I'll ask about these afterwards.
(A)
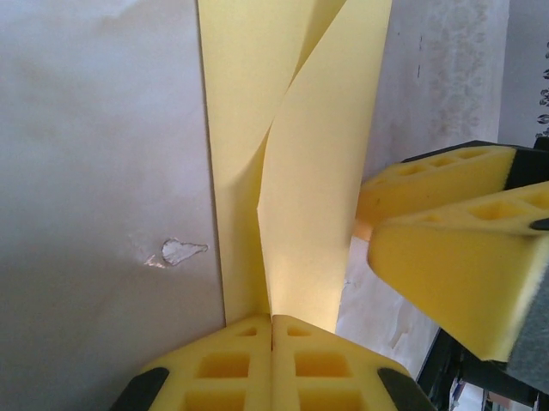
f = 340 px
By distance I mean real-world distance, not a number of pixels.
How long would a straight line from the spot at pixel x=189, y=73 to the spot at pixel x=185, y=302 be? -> 50 mm
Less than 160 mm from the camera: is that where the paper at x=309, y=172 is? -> yes
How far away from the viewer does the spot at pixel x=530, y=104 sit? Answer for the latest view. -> 468 mm
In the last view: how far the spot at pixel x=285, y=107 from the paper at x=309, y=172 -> 21 mm
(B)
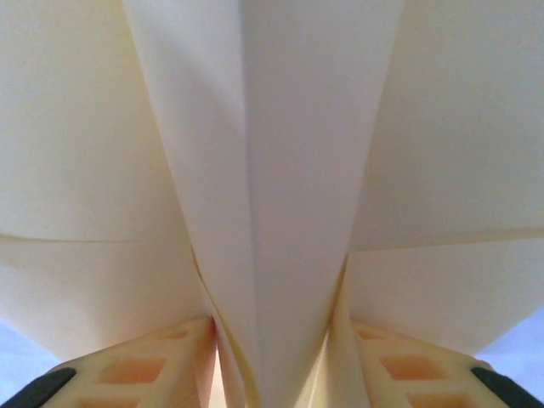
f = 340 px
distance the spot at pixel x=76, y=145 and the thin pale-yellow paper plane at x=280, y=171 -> 51 mm
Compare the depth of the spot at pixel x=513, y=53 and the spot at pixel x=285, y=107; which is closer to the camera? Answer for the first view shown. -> the spot at pixel x=285, y=107
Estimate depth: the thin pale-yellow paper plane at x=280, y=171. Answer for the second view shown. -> 80 mm
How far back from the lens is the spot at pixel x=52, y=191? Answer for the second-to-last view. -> 53 mm
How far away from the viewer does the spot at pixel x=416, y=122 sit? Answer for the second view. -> 78 mm
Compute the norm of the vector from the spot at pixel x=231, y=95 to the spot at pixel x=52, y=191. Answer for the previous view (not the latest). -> 43 mm
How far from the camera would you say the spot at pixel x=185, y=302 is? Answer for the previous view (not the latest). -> 76 mm
